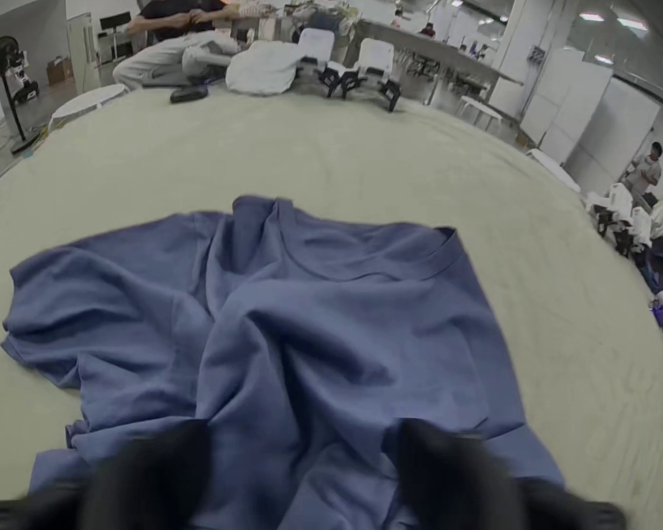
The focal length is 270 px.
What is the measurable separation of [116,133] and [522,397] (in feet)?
2.244

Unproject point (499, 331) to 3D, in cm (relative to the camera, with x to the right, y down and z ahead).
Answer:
(15.9, 5.7, 22.2)

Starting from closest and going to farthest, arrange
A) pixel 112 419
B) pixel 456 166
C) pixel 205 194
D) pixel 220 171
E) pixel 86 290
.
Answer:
pixel 112 419
pixel 86 290
pixel 205 194
pixel 220 171
pixel 456 166

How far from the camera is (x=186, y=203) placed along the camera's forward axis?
0.255m

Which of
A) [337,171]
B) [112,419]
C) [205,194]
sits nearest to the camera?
[112,419]

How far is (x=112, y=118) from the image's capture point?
1.361ft

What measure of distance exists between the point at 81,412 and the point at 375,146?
497mm

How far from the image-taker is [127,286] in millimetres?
166

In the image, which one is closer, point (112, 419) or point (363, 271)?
point (112, 419)

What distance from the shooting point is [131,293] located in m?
0.166

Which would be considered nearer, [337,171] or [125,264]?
[125,264]

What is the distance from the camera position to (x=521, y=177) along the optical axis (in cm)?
56.9

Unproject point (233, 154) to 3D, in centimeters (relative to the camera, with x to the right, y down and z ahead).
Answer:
(-12.8, -15.3, 33.6)

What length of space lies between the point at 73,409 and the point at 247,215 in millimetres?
202

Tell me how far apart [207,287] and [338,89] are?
2.217 feet

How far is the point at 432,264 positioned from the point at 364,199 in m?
0.113

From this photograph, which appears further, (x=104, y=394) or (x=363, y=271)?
(x=363, y=271)

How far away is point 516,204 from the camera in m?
0.439

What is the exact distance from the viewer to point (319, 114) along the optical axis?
0.497m

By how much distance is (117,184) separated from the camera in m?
0.261

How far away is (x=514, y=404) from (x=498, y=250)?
20.5cm

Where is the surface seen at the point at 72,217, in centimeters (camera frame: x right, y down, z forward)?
(-28.5, -6.5, 21.2)

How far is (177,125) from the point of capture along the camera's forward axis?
0.392 metres
